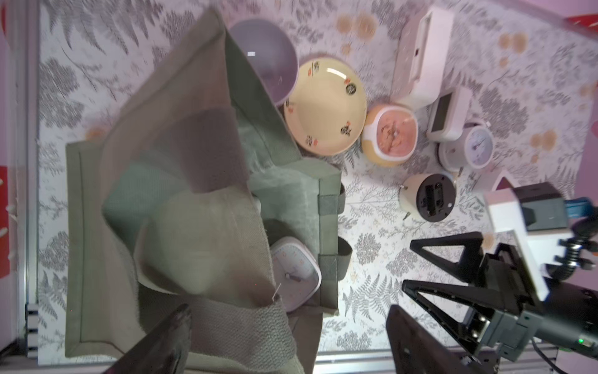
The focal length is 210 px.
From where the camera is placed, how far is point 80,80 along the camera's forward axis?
31.3 centimetres

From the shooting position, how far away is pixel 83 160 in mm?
312

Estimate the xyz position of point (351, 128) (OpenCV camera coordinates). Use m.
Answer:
(0.110, -0.113, 0.385)

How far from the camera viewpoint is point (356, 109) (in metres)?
0.384

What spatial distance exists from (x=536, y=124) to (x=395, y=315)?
68.2cm

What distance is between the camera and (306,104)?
0.371 metres

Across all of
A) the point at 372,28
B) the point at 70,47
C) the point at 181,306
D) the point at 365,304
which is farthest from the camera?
the point at 365,304

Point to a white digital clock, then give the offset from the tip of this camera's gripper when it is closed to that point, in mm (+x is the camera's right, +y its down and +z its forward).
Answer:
(448, 114), offset (290, -189, 293)

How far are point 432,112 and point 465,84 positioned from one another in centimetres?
10.2

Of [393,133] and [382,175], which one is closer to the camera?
[393,133]

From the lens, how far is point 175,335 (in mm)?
80

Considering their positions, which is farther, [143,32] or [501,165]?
[501,165]

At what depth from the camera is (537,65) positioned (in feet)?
1.534

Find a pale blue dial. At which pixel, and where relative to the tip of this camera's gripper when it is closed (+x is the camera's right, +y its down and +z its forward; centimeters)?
[469,147], offset (33.5, -13.4, 29.9)

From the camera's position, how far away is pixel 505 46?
448 millimetres

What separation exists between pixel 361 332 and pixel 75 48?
0.681 metres

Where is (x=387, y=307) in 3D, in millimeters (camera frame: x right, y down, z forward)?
(207, 229, 450)

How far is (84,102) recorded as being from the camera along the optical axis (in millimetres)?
317

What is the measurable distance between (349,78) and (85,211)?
47.0 cm
